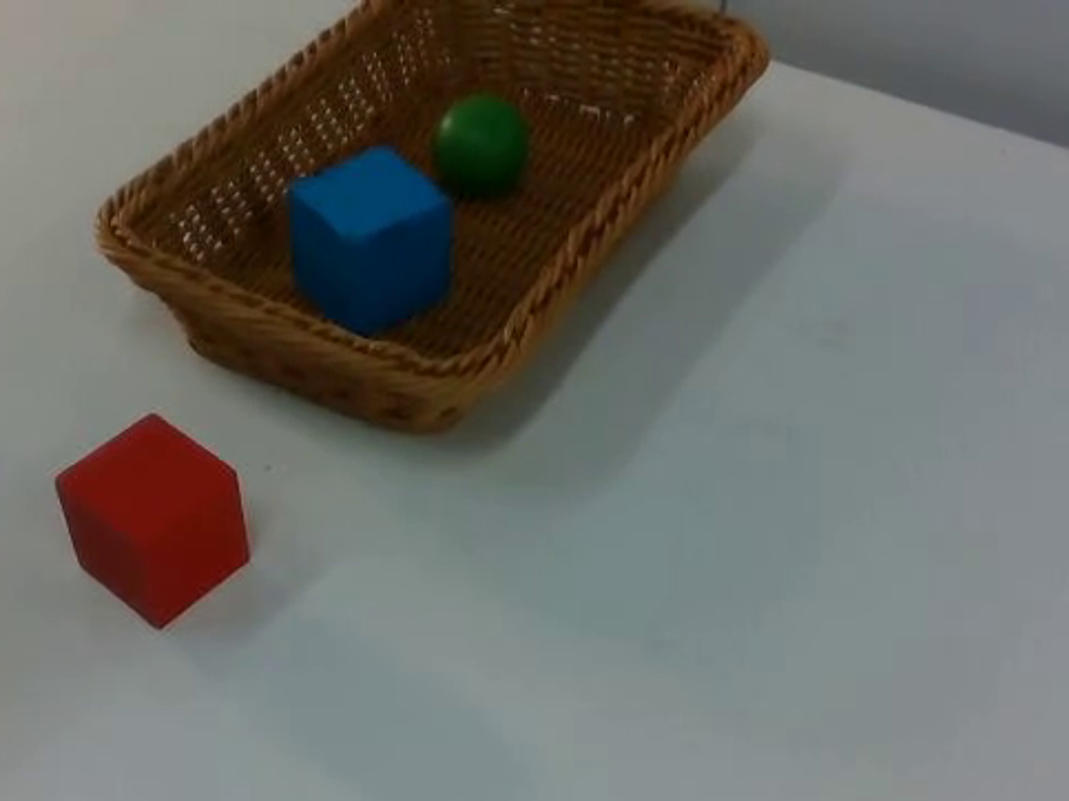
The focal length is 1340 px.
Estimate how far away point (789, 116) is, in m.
0.708
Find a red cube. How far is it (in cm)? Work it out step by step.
Location: (156, 521)
Edge pixels: (106, 444), (208, 591)
Span in the image = sqrt((208 - 106)^2 + (591 - 444)^2) = 179 px
Actual span: about 6.6 cm
Distance = focal length * actual span / span in the image = 1340 * 6.6 / 179 = 49.4 cm
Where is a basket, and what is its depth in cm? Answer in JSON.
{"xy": [297, 357], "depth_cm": 53.2}
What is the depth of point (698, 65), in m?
0.654
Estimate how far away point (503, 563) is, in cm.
51.4
